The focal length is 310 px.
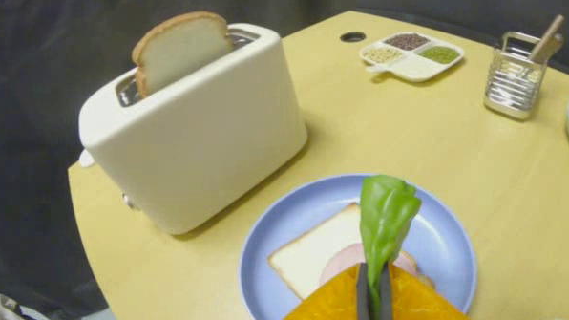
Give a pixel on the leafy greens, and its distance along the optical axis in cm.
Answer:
(387, 218), 13.2 cm

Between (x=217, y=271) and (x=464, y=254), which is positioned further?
(x=217, y=271)

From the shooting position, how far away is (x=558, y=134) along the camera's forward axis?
0.999ft

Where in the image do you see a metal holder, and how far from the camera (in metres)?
[515, 79], 0.314 metres

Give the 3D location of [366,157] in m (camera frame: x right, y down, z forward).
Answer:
(0.100, -0.004, 0.379)

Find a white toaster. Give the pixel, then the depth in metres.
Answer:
(195, 141), 0.287 metres

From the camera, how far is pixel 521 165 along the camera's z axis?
0.299m

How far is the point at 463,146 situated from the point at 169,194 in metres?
0.349

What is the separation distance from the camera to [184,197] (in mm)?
317

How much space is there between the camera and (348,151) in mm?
392

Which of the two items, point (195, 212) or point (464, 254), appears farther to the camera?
point (195, 212)

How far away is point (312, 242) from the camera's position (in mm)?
276

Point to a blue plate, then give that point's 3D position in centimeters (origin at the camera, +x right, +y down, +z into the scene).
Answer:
(450, 246), at (14.6, 9.5, 24.7)

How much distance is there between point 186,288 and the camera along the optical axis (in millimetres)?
309

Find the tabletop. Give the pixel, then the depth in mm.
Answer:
(524, 223), 251 mm

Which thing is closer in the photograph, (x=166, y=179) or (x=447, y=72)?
(x=166, y=179)

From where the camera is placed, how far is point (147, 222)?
39.1 centimetres

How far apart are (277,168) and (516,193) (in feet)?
0.933

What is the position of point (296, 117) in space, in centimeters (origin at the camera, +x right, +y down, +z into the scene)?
(1.3, -5.7, 36.4)

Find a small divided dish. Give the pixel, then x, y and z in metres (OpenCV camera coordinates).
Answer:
[413, 54], at (0.221, -0.218, 0.495)

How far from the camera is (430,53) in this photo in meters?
0.490

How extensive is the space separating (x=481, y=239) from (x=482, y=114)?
8.77 inches

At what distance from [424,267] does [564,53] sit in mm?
604
